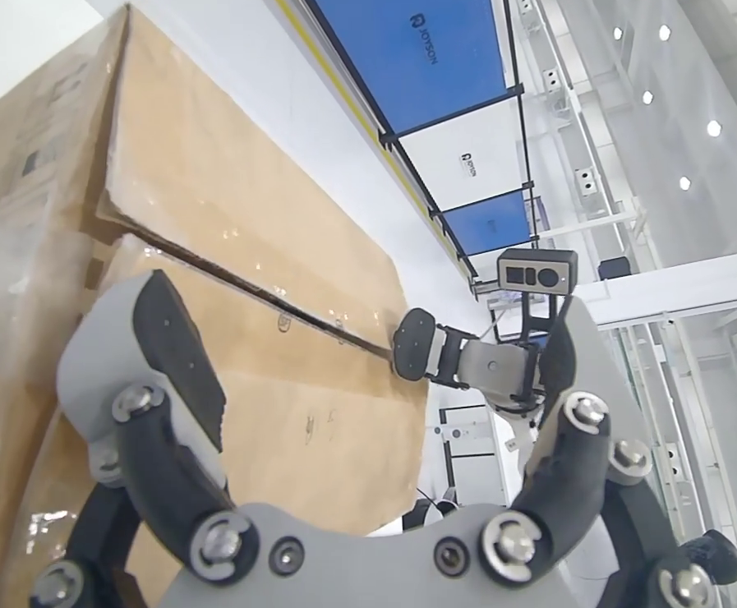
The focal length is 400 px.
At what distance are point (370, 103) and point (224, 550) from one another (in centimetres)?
313.9

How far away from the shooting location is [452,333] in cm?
33.9

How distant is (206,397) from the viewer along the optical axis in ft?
0.334

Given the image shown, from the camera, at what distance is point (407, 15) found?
7.168ft

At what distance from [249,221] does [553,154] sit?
6.746 meters

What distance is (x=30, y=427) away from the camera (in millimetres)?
110

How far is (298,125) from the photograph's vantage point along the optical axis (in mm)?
1953

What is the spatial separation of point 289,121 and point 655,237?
5844mm

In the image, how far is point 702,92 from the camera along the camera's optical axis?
15.824ft

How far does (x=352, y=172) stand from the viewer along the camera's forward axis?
8.190ft

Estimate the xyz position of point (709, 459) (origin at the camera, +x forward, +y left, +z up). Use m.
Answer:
(5.436, -4.881, -2.256)

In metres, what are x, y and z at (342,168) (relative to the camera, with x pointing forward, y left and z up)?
(2.361, 0.159, 0.829)

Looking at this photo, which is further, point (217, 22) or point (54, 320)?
point (217, 22)

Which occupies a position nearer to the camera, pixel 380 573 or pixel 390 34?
pixel 380 573

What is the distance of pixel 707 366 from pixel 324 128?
6723 mm

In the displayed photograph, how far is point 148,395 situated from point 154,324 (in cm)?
2.1

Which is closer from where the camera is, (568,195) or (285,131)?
(285,131)

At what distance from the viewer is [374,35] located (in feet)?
7.539

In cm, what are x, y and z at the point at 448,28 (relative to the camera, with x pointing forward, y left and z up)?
(227.4, -48.7, 169.3)

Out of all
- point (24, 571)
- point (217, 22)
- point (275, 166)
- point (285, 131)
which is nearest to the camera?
point (24, 571)

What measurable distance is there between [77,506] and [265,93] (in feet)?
6.379

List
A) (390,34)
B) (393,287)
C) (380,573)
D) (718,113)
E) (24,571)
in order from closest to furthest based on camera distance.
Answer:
(380,573) → (24,571) → (393,287) → (390,34) → (718,113)

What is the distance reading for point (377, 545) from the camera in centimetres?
6.3
